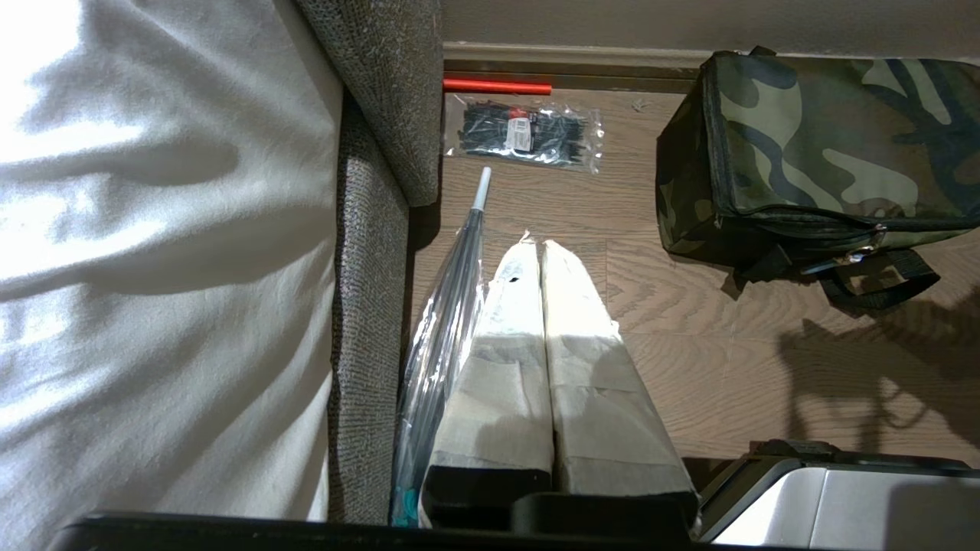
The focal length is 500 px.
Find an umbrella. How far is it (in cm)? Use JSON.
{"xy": [447, 322], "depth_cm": 64.4}
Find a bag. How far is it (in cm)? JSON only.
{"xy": [818, 150], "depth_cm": 53.9}
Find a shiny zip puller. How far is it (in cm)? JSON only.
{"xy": [855, 255], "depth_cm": 56.9}
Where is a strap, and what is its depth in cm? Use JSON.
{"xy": [909, 265], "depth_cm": 55.7}
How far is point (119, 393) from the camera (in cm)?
15.4
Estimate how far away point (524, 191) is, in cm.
72.6
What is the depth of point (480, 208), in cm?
69.9
